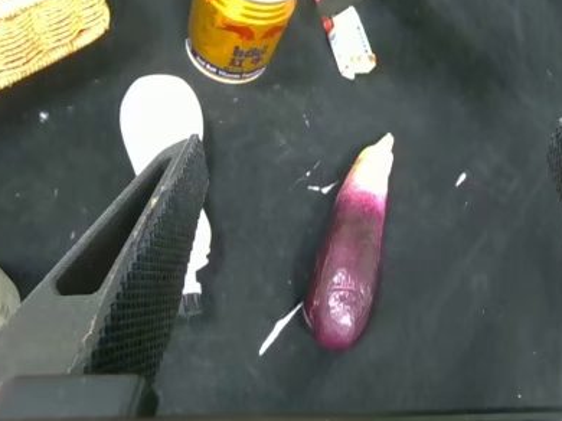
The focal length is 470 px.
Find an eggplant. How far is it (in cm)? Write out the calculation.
Position in the image: (343, 283)
Edge pixels: (327, 232), (381, 248)
Apparent span = sqrt((381 - 327)**2 + (248 - 232)**2) = 56 px
Real span ~ 3.6 cm
Depth = focal length * real span / apparent span = 470 * 3.6 / 56 = 30.2 cm
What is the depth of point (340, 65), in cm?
39.1
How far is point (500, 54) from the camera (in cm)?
49.8
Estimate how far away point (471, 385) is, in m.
0.323
